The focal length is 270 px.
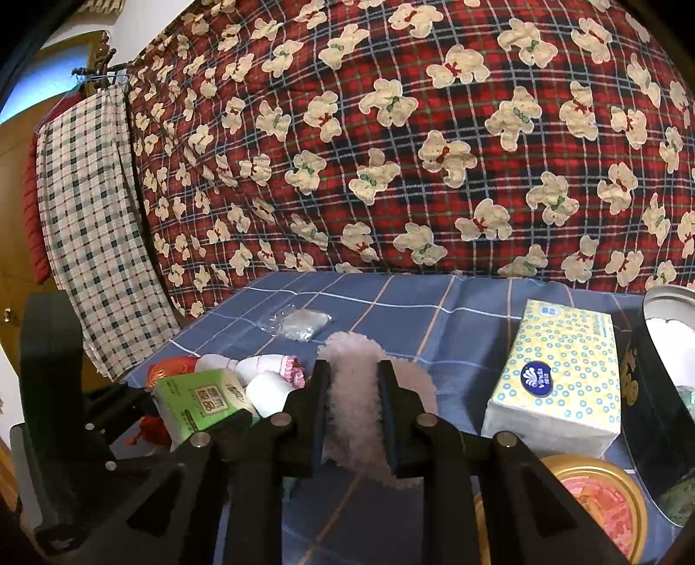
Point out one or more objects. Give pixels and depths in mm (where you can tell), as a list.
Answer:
- gold round lid (608, 491)
- yellow dotted tissue box (560, 370): 127 mm

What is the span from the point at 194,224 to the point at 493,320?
699mm

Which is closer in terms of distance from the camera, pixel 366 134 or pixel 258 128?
pixel 366 134

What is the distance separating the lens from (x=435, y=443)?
0.064m

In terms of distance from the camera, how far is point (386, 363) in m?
0.115

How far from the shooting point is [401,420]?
7.9cm

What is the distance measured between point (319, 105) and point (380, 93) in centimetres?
9.1

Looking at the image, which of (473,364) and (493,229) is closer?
(473,364)

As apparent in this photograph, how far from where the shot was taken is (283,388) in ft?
0.584

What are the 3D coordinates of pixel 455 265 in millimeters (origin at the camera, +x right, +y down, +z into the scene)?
(152, -49, 366)

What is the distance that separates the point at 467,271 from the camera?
0.362 m

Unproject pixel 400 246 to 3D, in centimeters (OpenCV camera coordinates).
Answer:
(7.4, -7.8, 38.5)

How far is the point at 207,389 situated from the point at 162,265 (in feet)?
2.465

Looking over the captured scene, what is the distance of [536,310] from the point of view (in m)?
0.188

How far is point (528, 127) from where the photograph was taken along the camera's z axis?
0.211 metres

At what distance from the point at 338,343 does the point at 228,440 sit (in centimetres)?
7.2

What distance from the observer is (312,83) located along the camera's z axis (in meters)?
0.285
